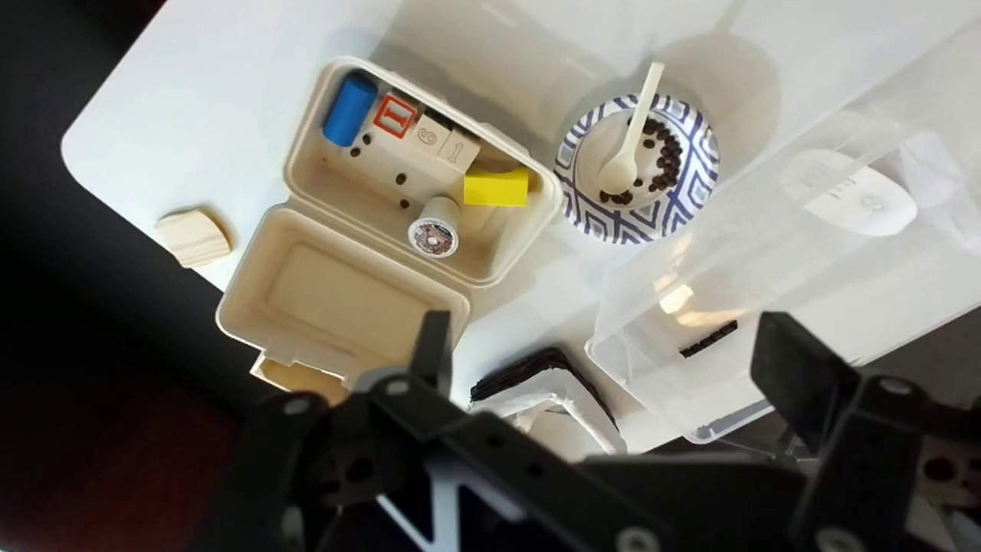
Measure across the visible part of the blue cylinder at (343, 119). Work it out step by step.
Actual span: about 6.7 cm
Edge pixels: (332, 143), (365, 77)
Span in the image = sqrt((365 - 332)^2 + (143 - 77)^2) = 74 px
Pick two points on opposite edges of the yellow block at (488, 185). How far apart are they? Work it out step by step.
Actual span: about 6.2 cm
Edge pixels: (463, 185), (529, 187)
Span in the image = sqrt((529 - 463)^2 + (187 - 185)^2) = 66 px
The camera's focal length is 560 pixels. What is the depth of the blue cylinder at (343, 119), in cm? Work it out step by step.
Distance from the camera = focal length * actual span / span in the image = 560 * 6.7 / 74 = 50.7 cm
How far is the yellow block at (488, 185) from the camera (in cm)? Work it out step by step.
Distance from the camera = focal length * actual span / span in the image = 560 * 6.2 / 66 = 52.6 cm
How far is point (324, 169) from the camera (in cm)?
56.3
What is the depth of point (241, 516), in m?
0.081
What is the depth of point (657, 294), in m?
0.511
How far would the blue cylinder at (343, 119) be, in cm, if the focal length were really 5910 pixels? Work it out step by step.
Distance from the camera = focal length * actual span / span in the image = 5910 * 6.7 / 74 = 535.1 cm
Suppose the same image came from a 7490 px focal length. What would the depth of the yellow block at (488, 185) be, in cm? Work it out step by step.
Distance from the camera = focal length * actual span / span in the image = 7490 * 6.2 / 66 = 703.6 cm
